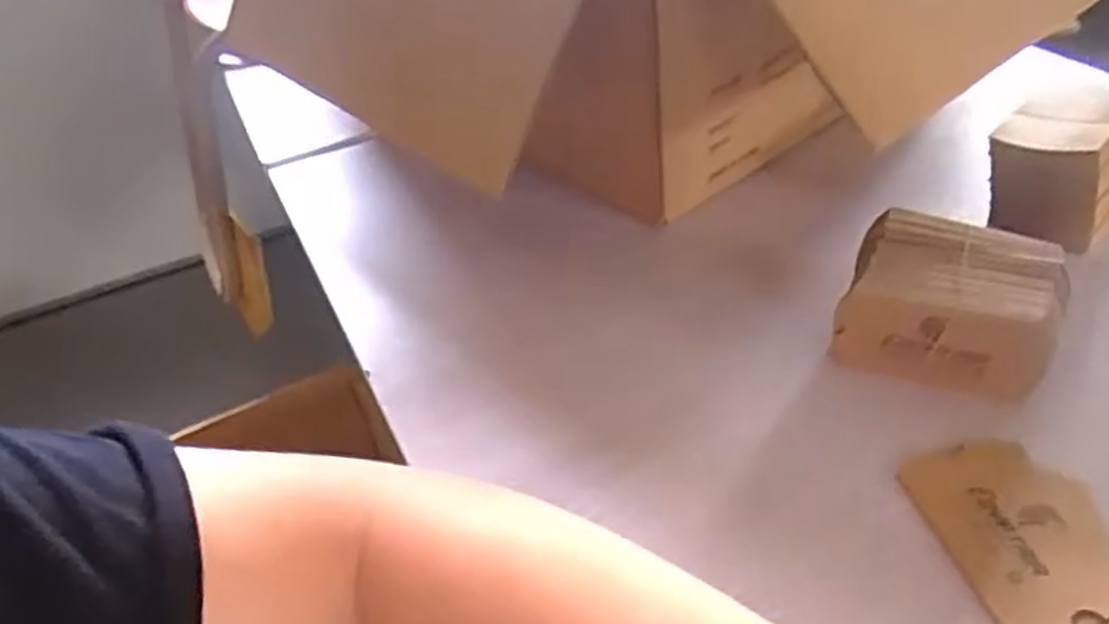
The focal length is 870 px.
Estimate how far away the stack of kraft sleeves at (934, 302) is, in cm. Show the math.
Edge pixels: (845, 291), (1057, 339)
Physical size ≈ 10.9 cm
Size in pixels = √((1057 − 845)² + (339 − 291)²) = 217 px
Depth = focal length × physical size / size in pixels = 870 × 10.9 / 217 = 43.7 cm
